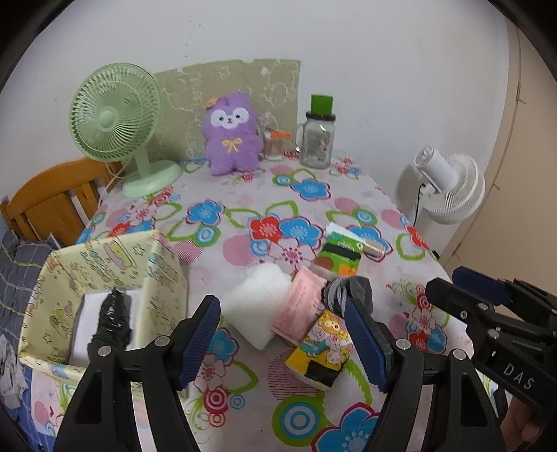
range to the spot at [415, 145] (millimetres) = 639
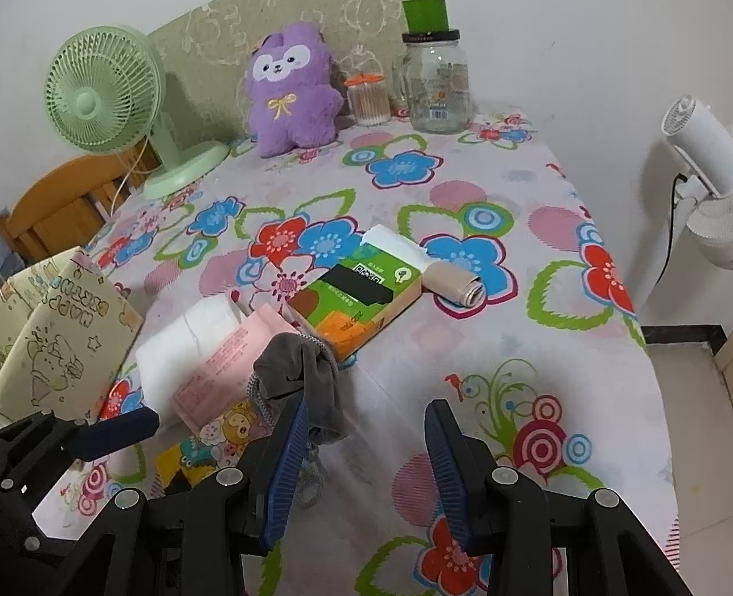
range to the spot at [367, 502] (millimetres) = 149
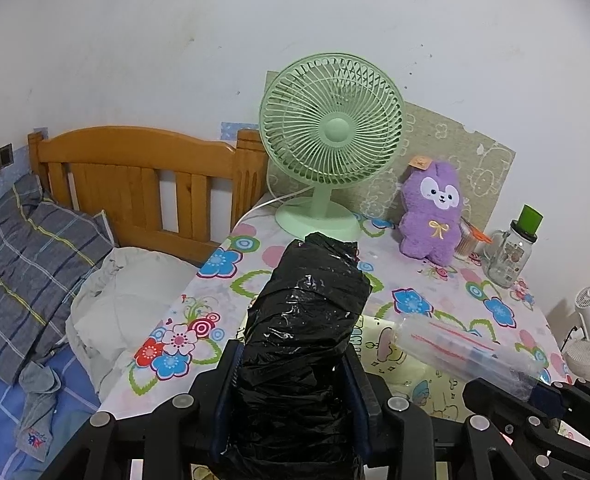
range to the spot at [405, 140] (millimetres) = 566
